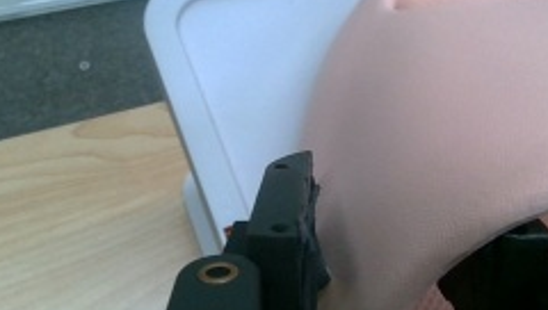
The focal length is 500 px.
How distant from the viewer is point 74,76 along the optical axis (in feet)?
3.593

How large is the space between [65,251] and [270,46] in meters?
0.192

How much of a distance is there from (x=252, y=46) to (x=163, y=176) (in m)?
0.162

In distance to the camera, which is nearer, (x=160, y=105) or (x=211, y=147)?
(x=211, y=147)

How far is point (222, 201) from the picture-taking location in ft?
0.522

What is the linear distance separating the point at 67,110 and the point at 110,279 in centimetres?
85.1

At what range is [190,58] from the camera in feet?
0.583

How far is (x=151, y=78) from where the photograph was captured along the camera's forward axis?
1.116 metres

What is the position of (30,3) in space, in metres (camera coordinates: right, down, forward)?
(-0.524, -0.328, 1.155)

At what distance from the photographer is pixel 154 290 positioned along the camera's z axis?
0.292m

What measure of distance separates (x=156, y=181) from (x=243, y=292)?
25.9 centimetres

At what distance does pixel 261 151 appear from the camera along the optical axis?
168 mm

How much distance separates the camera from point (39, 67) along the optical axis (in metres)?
1.096

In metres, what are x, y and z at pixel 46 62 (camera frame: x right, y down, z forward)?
(-0.472, -0.192, 1.102)

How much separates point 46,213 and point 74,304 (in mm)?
58

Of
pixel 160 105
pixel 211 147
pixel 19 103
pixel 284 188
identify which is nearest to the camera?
pixel 284 188

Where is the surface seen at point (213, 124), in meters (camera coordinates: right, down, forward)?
(-0.020, -0.010, 0.169)

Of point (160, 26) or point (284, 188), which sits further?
point (160, 26)

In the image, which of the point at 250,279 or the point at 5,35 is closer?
the point at 250,279

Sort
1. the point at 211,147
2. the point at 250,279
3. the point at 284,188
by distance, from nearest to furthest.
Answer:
the point at 250,279 < the point at 284,188 < the point at 211,147

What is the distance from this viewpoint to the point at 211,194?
160 mm

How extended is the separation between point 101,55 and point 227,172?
104.5cm

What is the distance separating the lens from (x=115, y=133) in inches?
12.97
